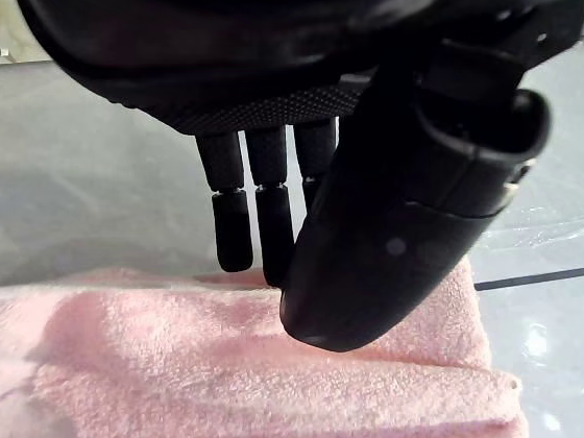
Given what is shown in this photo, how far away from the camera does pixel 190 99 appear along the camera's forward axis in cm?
6.1

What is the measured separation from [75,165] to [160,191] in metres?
0.07

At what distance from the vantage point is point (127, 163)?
24.6cm

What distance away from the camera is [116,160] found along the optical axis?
24.6 centimetres

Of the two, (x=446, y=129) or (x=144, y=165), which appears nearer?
(x=446, y=129)

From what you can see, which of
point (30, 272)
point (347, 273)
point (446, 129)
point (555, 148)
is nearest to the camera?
point (446, 129)

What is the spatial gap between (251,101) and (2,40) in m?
0.30

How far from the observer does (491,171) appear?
0.04 meters

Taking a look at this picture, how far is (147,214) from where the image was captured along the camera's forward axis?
0.24 metres

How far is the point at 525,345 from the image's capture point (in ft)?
0.81

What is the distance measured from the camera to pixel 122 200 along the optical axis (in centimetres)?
23.9

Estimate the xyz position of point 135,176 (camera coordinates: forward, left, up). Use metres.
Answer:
(0.244, 0.120, 0.032)

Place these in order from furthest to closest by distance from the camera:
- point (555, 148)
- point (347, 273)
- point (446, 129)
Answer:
point (555, 148) > point (347, 273) > point (446, 129)

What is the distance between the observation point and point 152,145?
0.826ft

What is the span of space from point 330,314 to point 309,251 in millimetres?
16

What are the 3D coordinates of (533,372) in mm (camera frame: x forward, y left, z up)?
(241, -188, -120)

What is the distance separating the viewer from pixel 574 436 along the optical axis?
0.23 metres

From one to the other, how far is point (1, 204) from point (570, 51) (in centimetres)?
50.4

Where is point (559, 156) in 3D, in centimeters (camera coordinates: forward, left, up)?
(27.9, -23.7, 5.5)

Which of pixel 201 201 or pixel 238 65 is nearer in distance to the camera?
pixel 238 65

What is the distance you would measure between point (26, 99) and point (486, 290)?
1.290 ft

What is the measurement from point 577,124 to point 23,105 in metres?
0.47

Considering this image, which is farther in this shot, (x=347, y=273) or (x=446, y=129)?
(x=347, y=273)
